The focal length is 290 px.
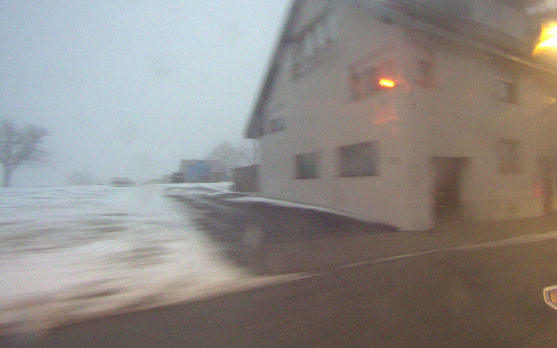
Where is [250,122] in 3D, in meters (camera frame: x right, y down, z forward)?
(-1.89, -3.20, 17.65)

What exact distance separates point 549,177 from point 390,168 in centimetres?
1011

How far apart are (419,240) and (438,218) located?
2955 mm

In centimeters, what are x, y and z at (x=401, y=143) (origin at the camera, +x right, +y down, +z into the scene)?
(355, -93, 838)

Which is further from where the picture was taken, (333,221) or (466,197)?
(466,197)

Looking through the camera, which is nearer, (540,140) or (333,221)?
(333,221)

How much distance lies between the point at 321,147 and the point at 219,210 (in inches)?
191

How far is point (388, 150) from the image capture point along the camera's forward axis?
8.82m

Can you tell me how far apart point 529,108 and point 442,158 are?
19.7 ft

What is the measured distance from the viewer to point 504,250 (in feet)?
20.7

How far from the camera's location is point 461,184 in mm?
10061

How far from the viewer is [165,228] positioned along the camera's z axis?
7.02 m

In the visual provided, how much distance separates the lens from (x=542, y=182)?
1316 cm

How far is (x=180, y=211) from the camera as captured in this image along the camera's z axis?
38.0 feet

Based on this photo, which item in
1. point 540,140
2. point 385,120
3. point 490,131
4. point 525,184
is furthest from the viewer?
point 540,140

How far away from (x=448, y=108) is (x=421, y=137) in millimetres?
1751

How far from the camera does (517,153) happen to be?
11533 millimetres

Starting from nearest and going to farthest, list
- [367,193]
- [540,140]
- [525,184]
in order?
[367,193] < [525,184] < [540,140]

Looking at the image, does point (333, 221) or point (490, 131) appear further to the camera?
point (490, 131)

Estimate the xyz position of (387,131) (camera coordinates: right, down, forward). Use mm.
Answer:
(3289, -1319, 8822)

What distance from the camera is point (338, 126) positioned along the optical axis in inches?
430

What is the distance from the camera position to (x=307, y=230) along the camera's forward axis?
7925 mm

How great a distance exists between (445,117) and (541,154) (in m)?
6.68
